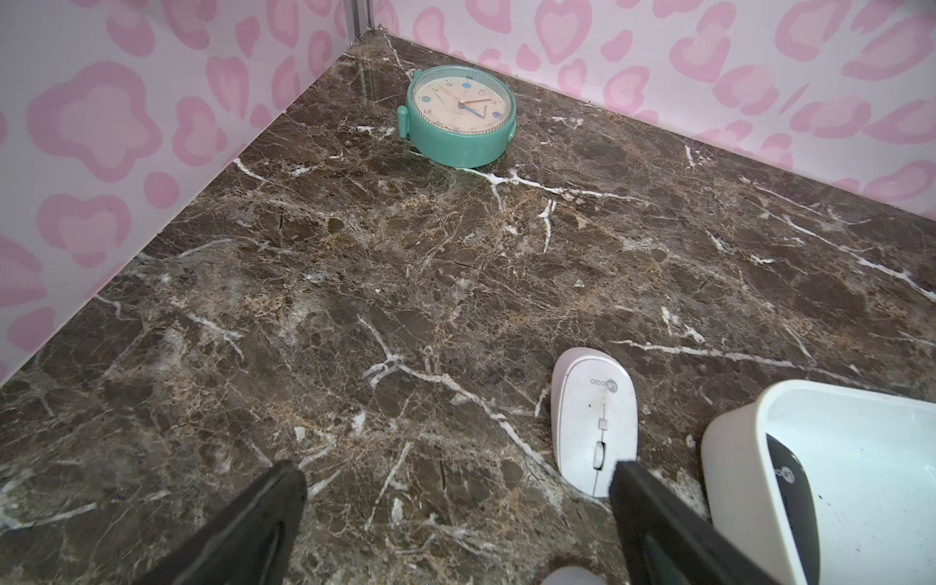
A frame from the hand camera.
the white mouse at 595,419 real width ... 61 mm
distance the shallow white plastic storage box at 729,481 to the white mouse at 595,419 ... 88 mm
